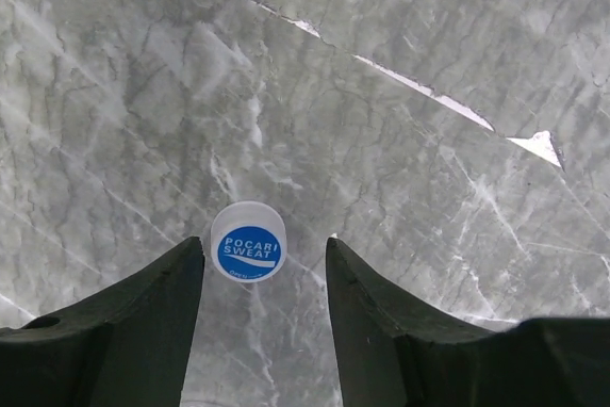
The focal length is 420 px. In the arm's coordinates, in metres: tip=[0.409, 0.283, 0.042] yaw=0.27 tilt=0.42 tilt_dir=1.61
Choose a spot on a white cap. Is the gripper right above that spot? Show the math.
White cap: at (249, 230)
Where the gripper would land: (260, 233)
Gap right in the image ≈ -0.004 m
Gap up in the image ≈ 0.001 m
Image right, in the arm's axes = (cos(yaw), sin(yaw)) = (cos(0.27), sin(0.27)) = (0.964, 0.267)
Image up, in the arm's axes = (-sin(yaw), cos(yaw)) = (-0.267, 0.964)
Move = gap right · image right + gap up · image up = -0.004 · (0.964, 0.267) + 0.001 · (-0.267, 0.964) = (-0.004, 0.000) m
Goal = tip + move = (0.409, 0.283) + (-0.004, 0.000) = (0.405, 0.283) m
Length of the move = √((-0.004)² + 0.000²) = 0.004 m
Lined up (within 0.02 m)? 0.004 < 0.02, so yes
